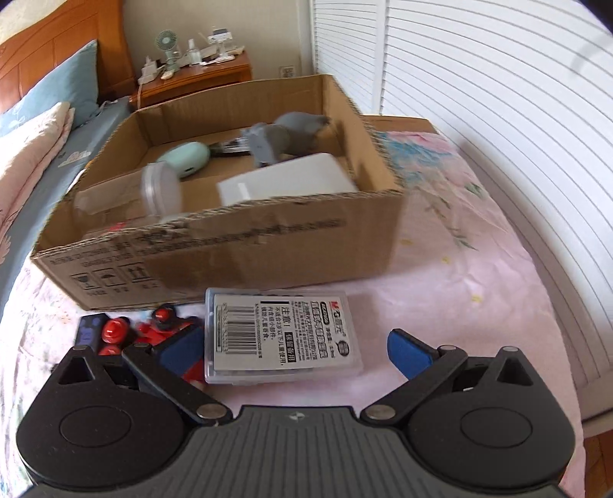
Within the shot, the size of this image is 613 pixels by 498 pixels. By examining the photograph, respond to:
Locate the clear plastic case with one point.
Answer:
(282,337)

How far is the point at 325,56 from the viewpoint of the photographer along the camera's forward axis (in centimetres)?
100.4

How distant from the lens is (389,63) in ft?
1.737

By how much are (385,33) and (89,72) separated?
1086 millimetres

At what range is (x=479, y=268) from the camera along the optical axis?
188mm

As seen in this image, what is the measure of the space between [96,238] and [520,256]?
314 mm

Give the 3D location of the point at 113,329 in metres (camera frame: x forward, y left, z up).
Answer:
(0.154, 0.119, -0.044)

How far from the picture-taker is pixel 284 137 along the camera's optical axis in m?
0.233

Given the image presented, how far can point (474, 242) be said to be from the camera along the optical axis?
205 mm

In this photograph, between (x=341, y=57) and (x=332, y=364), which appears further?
(x=341, y=57)

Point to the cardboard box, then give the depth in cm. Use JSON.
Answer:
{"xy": [238, 245], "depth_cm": 15.2}

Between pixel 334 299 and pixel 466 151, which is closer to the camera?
pixel 334 299

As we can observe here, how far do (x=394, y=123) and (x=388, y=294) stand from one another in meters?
0.274

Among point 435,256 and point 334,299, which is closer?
point 334,299

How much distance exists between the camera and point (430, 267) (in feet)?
0.643

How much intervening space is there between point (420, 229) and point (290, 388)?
0.160 meters

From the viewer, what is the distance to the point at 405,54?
457 mm

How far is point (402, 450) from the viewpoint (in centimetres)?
4.4

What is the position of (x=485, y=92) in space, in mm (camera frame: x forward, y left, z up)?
(301, -285, 256)
